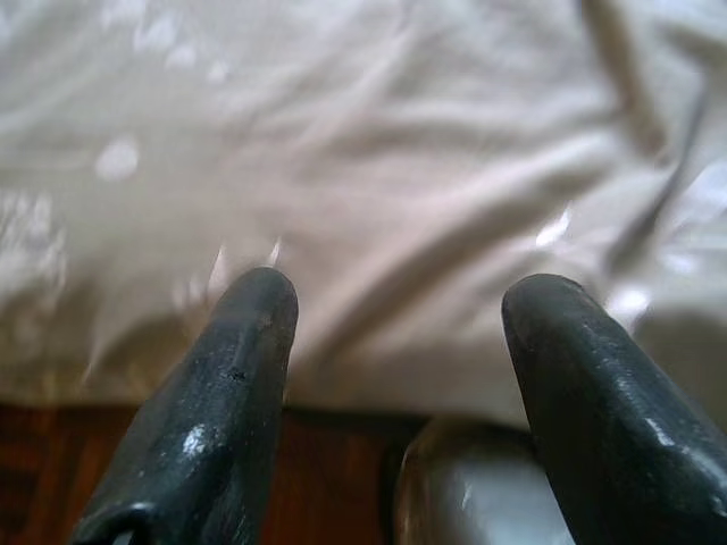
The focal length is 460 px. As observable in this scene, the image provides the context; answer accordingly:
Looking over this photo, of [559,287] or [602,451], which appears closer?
[602,451]

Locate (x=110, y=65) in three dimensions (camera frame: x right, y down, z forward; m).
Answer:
(-0.135, -0.111, 0.248)

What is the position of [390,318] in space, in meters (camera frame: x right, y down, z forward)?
(0.013, 0.022, 0.208)

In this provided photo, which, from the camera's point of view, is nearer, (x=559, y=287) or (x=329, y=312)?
(x=559, y=287)

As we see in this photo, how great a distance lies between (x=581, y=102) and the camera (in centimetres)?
22.1

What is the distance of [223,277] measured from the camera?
219 mm

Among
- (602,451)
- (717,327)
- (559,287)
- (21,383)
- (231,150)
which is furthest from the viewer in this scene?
(21,383)

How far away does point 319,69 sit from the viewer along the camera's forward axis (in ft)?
0.775

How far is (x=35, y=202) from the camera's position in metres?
0.232

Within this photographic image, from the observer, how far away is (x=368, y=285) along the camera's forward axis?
0.686ft

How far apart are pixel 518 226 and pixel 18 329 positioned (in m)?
0.253

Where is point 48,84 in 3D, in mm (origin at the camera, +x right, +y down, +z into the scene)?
(-168, -100, 248)

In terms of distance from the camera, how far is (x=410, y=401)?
0.225m

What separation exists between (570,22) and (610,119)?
0.192 ft

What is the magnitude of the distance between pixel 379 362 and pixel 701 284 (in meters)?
0.144

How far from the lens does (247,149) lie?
0.228 m

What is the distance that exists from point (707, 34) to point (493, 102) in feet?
0.352

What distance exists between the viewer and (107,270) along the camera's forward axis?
0.735 feet

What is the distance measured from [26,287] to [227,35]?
16.7cm

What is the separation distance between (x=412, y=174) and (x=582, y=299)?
0.143 metres

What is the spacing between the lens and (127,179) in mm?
229

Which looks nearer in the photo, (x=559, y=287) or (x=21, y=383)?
(x=559, y=287)

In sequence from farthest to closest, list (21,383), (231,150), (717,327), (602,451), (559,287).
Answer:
(21,383), (231,150), (717,327), (559,287), (602,451)
